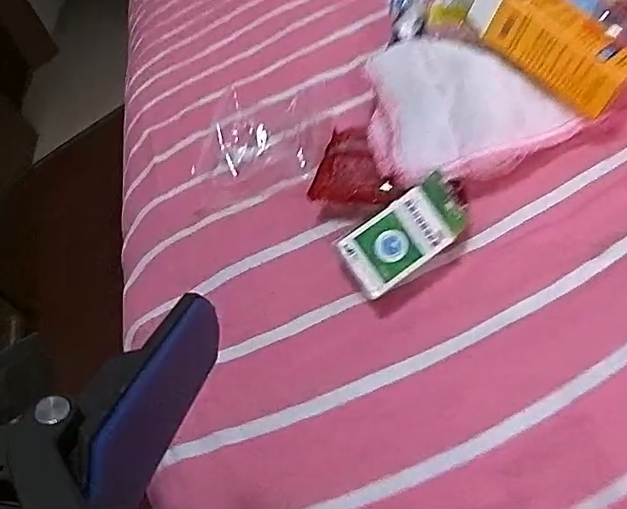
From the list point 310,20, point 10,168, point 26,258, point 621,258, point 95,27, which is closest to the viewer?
point 621,258

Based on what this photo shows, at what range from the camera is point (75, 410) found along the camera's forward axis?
8.5 cm

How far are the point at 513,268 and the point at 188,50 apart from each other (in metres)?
0.541

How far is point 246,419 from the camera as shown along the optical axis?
0.335 metres

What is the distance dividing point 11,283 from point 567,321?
1.427 meters

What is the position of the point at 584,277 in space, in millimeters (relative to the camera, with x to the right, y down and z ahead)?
(167, 19, 298)

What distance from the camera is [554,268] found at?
1.020 ft

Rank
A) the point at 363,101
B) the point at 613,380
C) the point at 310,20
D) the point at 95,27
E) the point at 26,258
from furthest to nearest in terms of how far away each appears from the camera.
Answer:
the point at 95,27
the point at 26,258
the point at 310,20
the point at 363,101
the point at 613,380

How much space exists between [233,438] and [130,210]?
11.59 inches

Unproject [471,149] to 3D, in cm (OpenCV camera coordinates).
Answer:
(10.8, -7.2, 34.5)

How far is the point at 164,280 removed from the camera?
440 millimetres

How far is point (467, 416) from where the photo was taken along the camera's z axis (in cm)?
28.4

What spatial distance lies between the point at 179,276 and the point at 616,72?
1.228ft

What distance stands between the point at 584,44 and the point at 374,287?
0.226m

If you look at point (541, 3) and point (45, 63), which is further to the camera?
point (45, 63)

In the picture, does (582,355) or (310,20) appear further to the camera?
(310,20)

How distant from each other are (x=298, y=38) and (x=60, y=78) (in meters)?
1.991

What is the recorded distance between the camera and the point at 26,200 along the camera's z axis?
1.587 m

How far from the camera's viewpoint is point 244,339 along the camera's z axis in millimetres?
373

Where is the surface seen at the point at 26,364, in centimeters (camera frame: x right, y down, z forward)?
(-8.6, 3.6, 13.7)

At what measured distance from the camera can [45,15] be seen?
2.368 m

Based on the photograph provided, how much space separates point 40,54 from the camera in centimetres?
232.3

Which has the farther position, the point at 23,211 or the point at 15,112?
the point at 15,112
